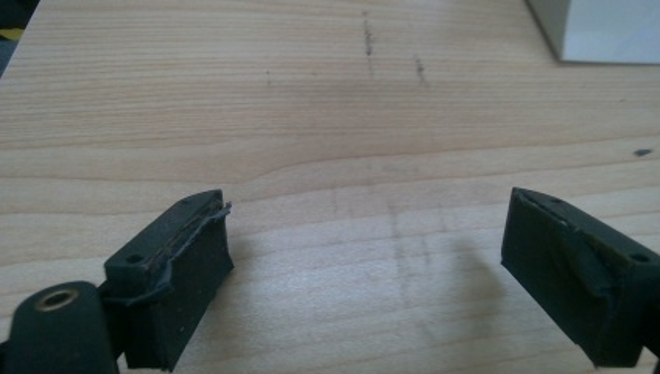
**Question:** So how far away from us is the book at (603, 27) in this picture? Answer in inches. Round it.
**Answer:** The distance between the lens and the book at (603, 27) is 6 in.

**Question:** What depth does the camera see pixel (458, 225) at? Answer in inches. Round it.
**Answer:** The camera sees pixel (458, 225) at a depth of 4 in.

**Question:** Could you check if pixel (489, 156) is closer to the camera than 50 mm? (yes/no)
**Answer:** No.

